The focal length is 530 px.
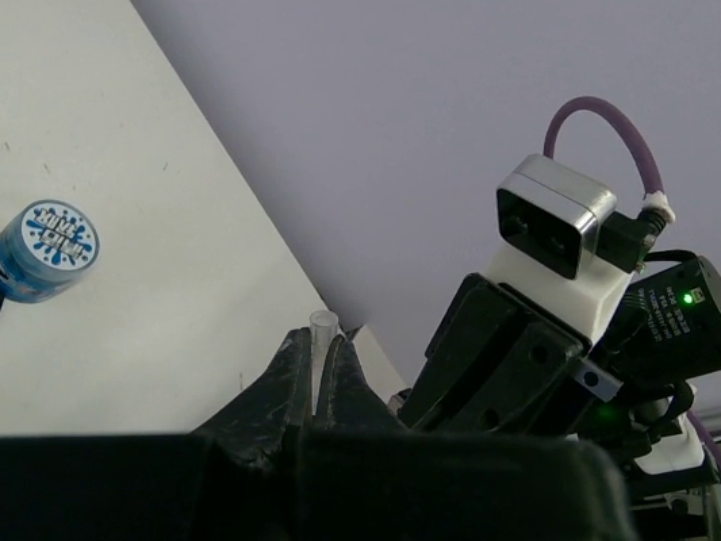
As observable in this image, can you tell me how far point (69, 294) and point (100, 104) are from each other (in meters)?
0.241

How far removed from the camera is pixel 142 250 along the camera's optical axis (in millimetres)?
559

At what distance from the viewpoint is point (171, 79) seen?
2.322ft

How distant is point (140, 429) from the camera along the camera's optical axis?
18.76 inches

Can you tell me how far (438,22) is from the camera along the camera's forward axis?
0.629 metres

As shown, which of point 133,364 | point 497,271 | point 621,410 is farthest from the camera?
point 133,364

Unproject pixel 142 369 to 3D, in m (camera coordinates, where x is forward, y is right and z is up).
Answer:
(0.502, -0.210, -0.096)

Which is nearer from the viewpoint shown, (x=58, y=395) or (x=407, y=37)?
(x=58, y=395)

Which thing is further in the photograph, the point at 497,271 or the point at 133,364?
the point at 133,364

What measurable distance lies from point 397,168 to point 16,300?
471mm

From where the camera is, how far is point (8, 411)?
0.394 meters

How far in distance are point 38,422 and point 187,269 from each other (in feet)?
0.768

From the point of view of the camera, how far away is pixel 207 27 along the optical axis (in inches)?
28.46

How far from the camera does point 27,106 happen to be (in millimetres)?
514

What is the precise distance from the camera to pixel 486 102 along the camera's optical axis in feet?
2.126

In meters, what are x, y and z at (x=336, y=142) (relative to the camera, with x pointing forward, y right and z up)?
(0.731, -0.034, 0.174)

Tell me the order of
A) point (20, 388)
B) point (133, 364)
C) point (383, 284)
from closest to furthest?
point (20, 388) < point (133, 364) < point (383, 284)

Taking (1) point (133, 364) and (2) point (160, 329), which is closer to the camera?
(1) point (133, 364)

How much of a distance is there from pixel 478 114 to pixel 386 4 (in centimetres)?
17.0

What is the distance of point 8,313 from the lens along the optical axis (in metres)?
0.423

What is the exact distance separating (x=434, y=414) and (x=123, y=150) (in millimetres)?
511

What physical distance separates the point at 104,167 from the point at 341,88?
0.311 meters

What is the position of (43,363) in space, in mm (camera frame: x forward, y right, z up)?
(430, -265, -77)
